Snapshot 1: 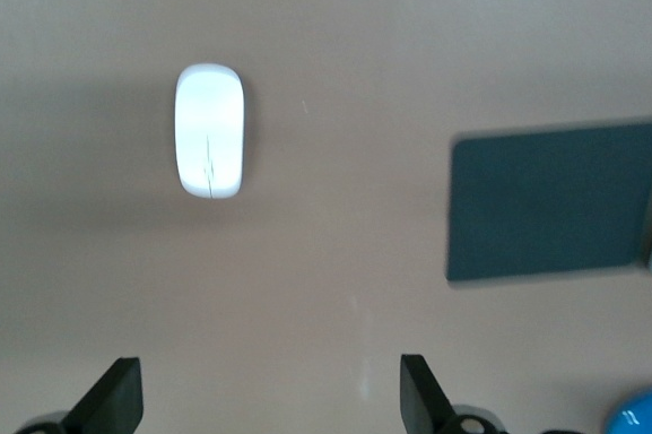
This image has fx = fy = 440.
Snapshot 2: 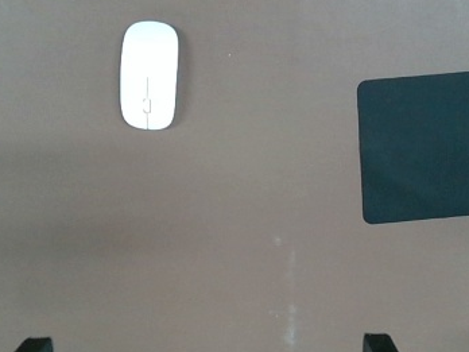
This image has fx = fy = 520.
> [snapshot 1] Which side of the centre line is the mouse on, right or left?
left
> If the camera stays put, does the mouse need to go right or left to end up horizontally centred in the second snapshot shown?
right
